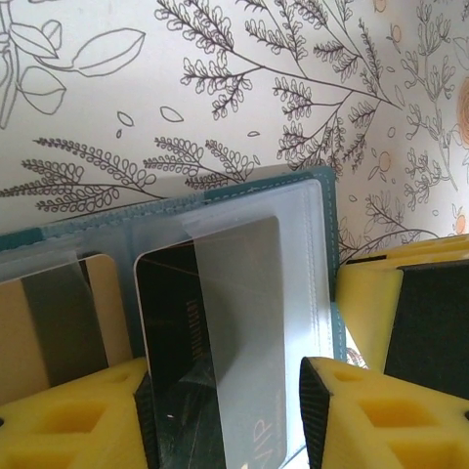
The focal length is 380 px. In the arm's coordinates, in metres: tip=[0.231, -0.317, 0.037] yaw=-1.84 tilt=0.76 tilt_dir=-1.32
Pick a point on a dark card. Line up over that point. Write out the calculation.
Dark card: at (204, 333)
Where the gripper would land: (219, 366)
Error right in the picture ≈ -0.005 m
Error up in the picture ≈ 0.010 m
Picture right, in the arm's axes = (cos(yaw), sin(yaw)) = (cos(-1.84), sin(-1.84)) = (-0.266, -0.964)
Picture up, in the arm's axes = (-sin(yaw), cos(yaw)) = (0.964, -0.266)
Move = error right × picture right + error up × picture up = -0.005 × (-0.266, -0.964) + 0.010 × (0.964, -0.266) = (0.011, 0.002) m
New position = tip + move = (0.231, -0.317) + (0.011, 0.002) = (0.242, -0.315) m
Distance to move = √(0.011² + 0.002²) = 0.011 m
Lined up to begin with (within 0.02 m)? 0.011 < 0.02, so yes
